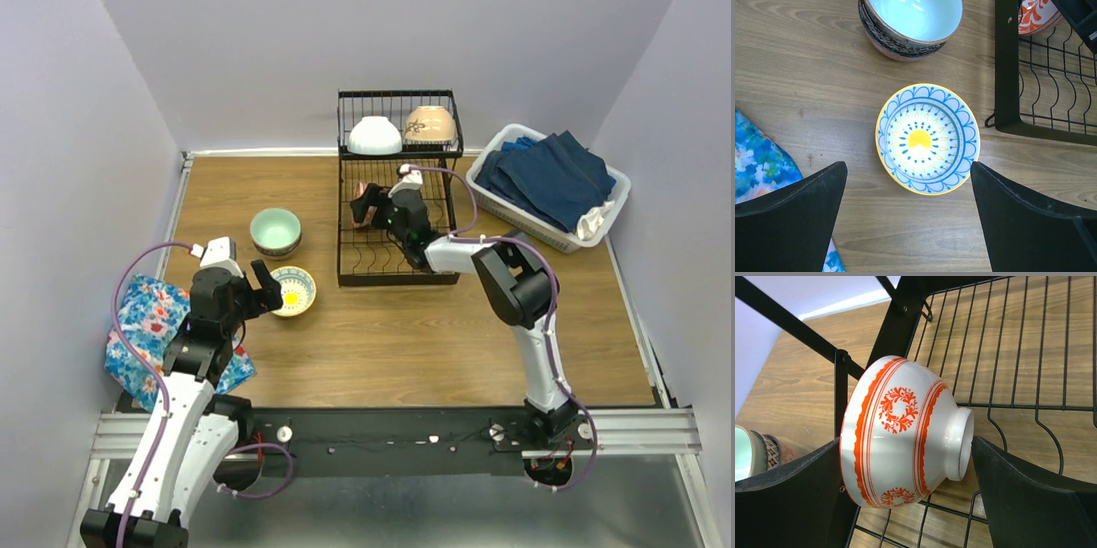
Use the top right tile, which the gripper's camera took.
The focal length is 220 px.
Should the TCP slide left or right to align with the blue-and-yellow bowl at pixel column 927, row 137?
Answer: right
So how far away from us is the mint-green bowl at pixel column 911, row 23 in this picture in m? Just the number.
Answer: 0.267
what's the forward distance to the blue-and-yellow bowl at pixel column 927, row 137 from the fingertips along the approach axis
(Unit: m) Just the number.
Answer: 0.104
